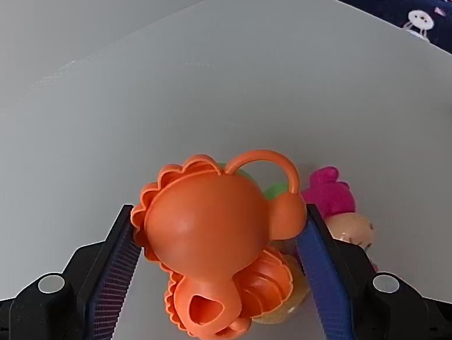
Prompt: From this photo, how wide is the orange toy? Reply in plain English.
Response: Best guess: 4.7 cm.

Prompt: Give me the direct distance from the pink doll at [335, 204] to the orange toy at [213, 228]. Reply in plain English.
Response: roughly 9.1 cm

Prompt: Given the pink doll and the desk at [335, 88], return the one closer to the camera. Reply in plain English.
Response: Pretty sure it's the pink doll.

